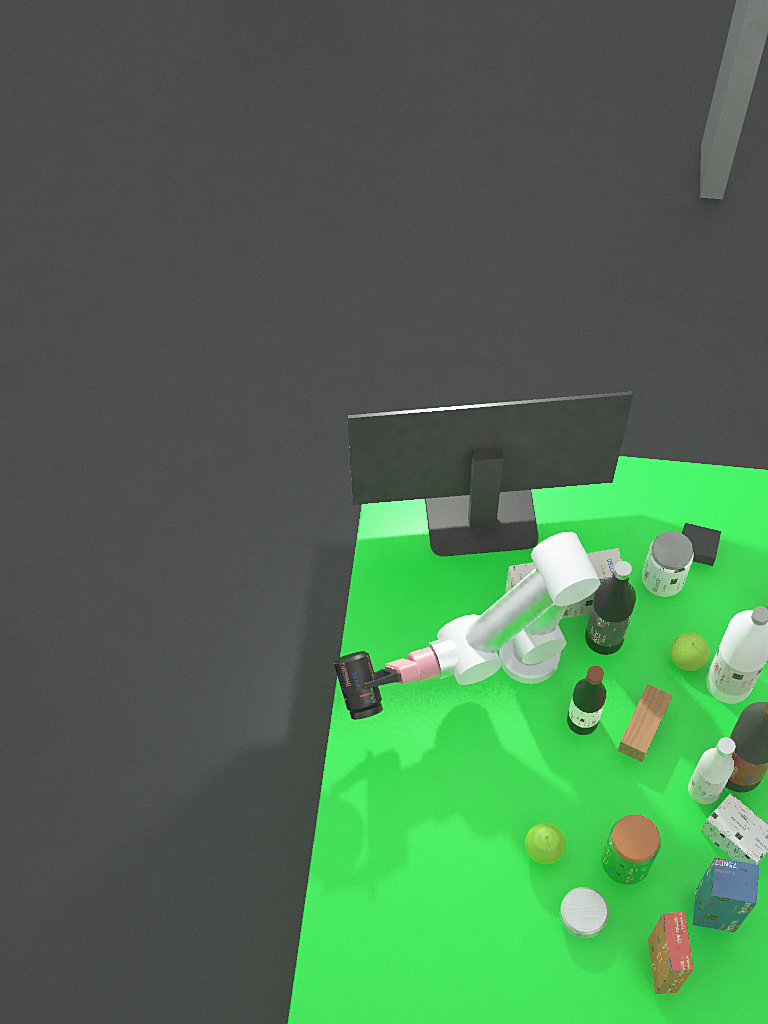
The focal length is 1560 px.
Figure out the depth difference between point <338, 480> and the closer jar located at <631, 849>
Give it in m. Round it. Number only.
Answer: 1.2
How distant is point <584, 907> from the bottle located at <587, 702> (m)? Round it. Number only.
Answer: 0.4
Find the distance between point <511, 150> and the camera. Give it in m. Round it. Number only.
Answer: 4.5
Camera-to-bottle located at <587, 702> range (m)? Round it. Number only.
Answer: 2.8
How far is point <364, 838> from the jar located at <631, 849> (m)? Round it. Number only.
Answer: 0.5
Tell me the distance between point <338, 480> and point <372, 501>. Give it in m. Round it. Number only.
Answer: 0.9
Which is the closer of the two, point <364, 838> or point <288, 498>?
Answer: point <364, 838>
Give the depth of point <584, 907> relative to the camera. Give it in m. Round it. Number only.
Answer: 2.8
